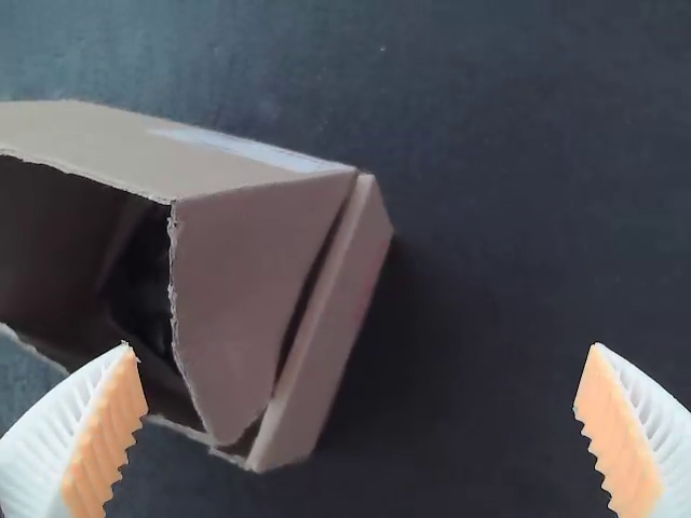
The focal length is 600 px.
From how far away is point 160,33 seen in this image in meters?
0.386

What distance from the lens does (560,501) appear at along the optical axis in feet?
0.895

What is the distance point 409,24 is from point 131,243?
0.220m

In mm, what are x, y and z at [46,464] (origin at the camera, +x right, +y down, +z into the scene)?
(-57, 36, 91)

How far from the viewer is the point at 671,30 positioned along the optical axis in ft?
1.056

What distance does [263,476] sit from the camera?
0.303 m

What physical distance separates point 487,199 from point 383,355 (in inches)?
4.00

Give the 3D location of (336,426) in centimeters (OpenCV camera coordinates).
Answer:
(-0.9, 8.1, 30.3)

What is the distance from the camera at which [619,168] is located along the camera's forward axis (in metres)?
0.308

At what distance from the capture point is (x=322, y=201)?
21.5cm

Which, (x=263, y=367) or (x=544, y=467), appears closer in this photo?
(x=263, y=367)

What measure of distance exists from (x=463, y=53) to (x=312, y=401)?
0.226 m

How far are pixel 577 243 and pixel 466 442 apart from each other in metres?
0.122

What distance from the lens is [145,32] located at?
39.0 cm

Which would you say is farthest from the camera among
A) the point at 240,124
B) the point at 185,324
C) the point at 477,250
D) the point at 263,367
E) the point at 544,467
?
the point at 240,124

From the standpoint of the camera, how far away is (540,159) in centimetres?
31.7

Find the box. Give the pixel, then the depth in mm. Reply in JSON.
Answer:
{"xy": [247, 281], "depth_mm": 185}

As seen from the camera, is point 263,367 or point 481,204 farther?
point 481,204
